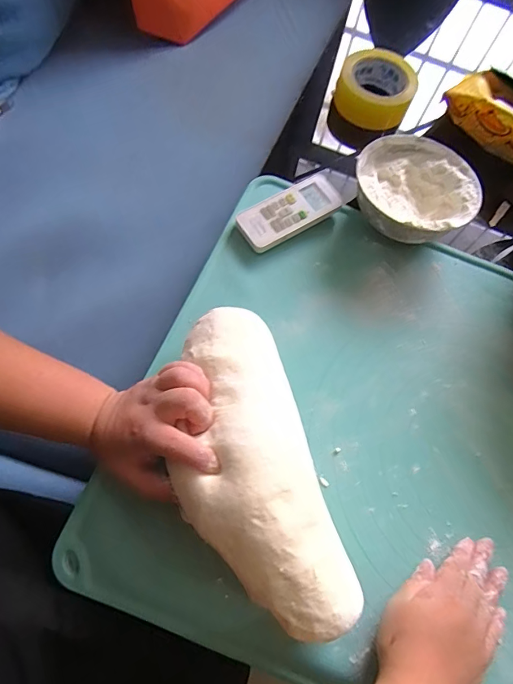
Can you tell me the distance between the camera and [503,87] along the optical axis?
58.7cm

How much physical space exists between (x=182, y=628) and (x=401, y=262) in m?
0.447

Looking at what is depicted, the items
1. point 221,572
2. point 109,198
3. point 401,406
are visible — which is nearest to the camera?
point 221,572

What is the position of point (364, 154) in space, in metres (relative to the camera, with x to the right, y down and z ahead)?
(0.130, -0.225, 0.496)

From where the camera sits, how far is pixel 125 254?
1.747 ft

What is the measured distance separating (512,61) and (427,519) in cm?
253.9

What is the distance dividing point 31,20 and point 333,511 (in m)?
0.763

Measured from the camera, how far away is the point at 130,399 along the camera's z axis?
1.137 feet

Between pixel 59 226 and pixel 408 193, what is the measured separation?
45.5 cm

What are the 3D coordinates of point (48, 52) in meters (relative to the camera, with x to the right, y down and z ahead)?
(-0.319, -0.444, 0.633)

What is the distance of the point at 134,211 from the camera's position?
560 millimetres

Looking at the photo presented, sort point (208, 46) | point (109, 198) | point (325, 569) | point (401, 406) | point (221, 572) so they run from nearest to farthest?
point (325, 569)
point (221, 572)
point (401, 406)
point (109, 198)
point (208, 46)

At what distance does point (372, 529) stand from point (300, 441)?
0.126 meters

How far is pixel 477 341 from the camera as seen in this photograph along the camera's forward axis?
0.476m

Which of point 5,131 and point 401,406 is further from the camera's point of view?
point 5,131

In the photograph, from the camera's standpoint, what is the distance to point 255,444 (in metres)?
0.307

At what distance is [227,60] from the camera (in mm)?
684

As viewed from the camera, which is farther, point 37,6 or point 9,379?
point 37,6

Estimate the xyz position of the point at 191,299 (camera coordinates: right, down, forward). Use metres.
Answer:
(-0.072, -0.047, 0.456)

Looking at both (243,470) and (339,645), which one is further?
(339,645)

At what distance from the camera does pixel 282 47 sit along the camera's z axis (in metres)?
0.705

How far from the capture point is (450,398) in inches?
17.61

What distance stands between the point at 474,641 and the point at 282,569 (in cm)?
18.1
